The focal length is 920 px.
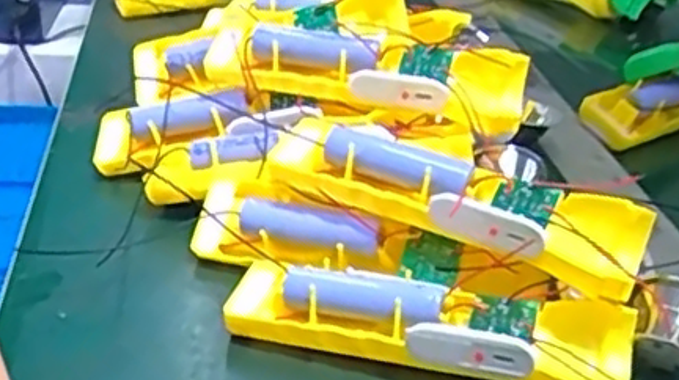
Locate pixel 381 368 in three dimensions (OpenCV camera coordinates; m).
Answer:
(0.017, 0.073, 0.369)

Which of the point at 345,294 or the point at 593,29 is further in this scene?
the point at 593,29

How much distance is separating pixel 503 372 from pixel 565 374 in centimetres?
2.3

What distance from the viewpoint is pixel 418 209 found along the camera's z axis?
391 mm

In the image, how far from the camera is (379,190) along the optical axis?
0.395 metres

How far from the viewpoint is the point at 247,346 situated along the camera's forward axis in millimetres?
387

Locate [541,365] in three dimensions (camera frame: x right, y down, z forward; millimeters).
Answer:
(76, 66, 345)

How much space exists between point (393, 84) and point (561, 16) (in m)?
0.418

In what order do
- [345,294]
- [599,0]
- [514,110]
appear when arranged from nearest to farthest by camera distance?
[345,294], [514,110], [599,0]

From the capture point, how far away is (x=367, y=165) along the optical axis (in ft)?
1.327

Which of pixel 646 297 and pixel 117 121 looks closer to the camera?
pixel 646 297

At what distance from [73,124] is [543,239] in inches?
12.10

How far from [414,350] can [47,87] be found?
0.848m

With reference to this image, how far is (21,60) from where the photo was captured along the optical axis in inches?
43.38

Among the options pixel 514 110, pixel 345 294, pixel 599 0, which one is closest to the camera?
pixel 345 294

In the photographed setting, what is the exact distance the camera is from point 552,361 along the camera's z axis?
0.343 metres

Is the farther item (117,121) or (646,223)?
(117,121)

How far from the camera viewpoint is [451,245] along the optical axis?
1.325 feet

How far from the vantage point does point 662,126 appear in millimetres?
601

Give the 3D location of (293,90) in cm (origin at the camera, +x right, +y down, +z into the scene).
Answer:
(-2.4, -5.1, 47.5)

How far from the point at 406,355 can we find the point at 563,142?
0.262 m

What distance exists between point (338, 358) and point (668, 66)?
0.351 m

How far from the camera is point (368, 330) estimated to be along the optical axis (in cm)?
36.8
